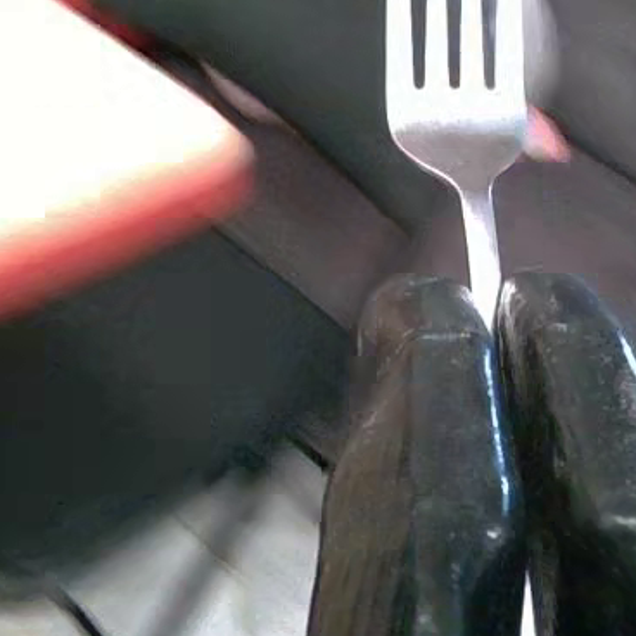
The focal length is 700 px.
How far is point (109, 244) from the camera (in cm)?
23.3
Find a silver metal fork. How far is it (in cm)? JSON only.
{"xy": [464, 132], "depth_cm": 12.1}
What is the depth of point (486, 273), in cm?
10.6
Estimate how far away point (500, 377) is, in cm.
7.3
